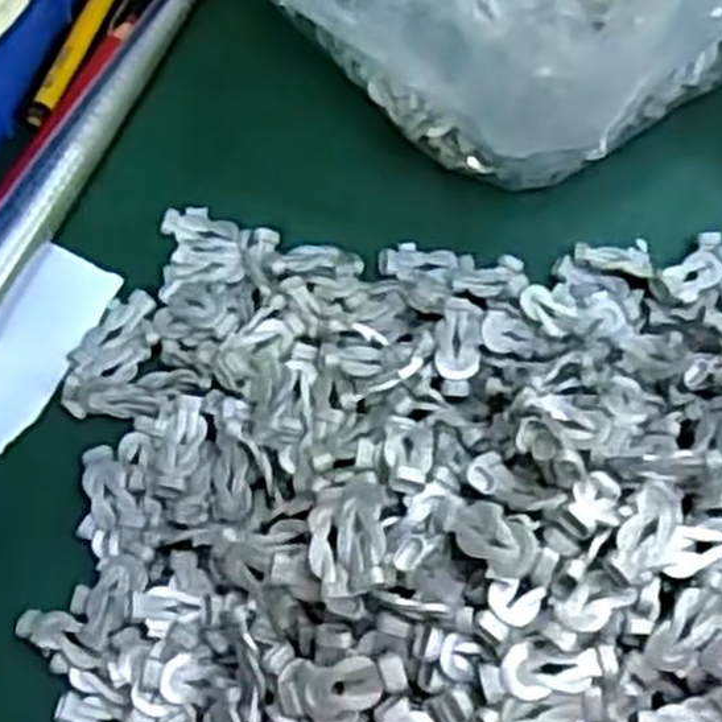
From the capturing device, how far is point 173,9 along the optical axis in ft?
1.362

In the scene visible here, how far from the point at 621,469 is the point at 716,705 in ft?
0.230

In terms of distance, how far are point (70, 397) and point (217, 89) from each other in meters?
0.146

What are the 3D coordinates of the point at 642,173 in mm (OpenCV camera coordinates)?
(109, -72, 420)

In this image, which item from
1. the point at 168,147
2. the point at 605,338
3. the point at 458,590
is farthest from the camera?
the point at 168,147

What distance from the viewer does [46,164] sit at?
0.367 m

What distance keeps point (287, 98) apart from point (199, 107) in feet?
0.116

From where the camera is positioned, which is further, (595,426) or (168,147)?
(168,147)

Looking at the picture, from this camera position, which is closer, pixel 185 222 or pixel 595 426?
pixel 595 426

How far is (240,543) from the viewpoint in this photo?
12.03 inches

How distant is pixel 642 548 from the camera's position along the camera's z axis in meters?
0.277

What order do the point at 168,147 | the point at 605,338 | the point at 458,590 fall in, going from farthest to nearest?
1. the point at 168,147
2. the point at 605,338
3. the point at 458,590

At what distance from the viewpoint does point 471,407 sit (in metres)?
0.339

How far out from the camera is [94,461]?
34.0 cm

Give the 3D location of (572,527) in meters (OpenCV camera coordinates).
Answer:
(0.054, 0.043, 0.271)

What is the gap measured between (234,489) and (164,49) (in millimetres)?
186

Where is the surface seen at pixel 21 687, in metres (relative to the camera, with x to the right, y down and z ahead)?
(-0.104, 0.100, 0.313)

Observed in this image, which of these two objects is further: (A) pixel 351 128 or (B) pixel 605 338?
(A) pixel 351 128

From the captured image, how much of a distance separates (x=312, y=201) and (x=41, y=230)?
10.0 cm

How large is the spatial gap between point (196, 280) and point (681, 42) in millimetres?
171

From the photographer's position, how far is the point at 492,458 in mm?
298

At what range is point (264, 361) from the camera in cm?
33.8

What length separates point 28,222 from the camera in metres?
0.359
